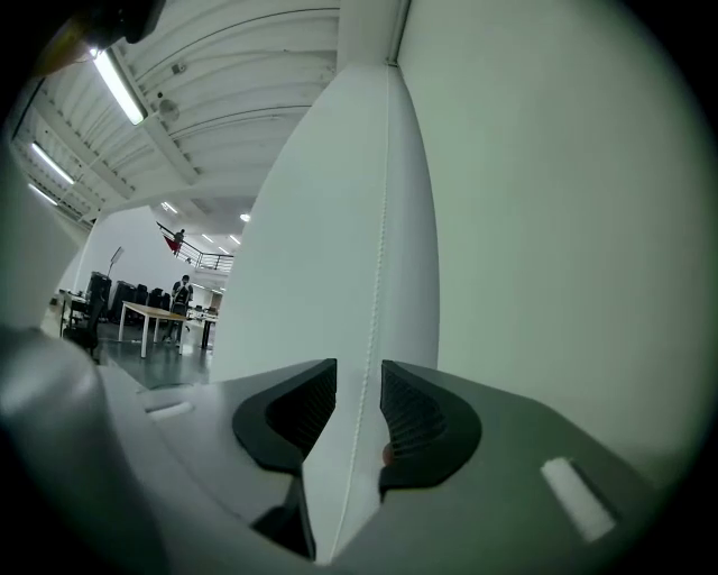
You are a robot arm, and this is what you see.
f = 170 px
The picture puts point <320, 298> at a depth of 13.4 cm.
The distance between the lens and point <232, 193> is 148.1 cm.
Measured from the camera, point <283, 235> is 14.5 cm away.
